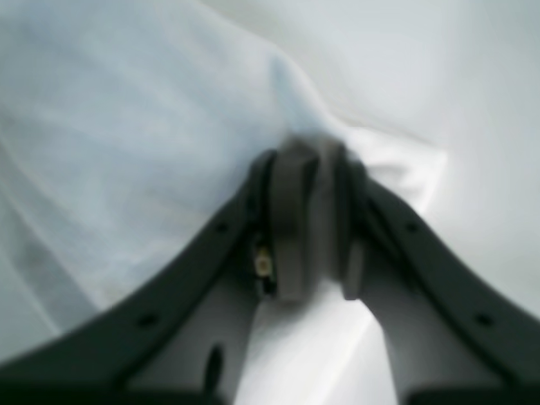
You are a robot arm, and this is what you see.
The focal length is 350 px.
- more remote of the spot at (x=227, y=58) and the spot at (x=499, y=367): The spot at (x=227, y=58).
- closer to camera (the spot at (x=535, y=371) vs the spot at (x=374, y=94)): The spot at (x=535, y=371).
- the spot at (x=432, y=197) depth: 12.6 cm.
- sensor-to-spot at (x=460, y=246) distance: 12.4 cm.
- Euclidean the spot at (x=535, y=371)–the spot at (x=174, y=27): 14.5 cm.
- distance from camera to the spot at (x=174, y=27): 13.5 cm.
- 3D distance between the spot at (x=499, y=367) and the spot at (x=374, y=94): 10.7 cm.
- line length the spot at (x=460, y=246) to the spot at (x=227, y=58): 11.0 cm.
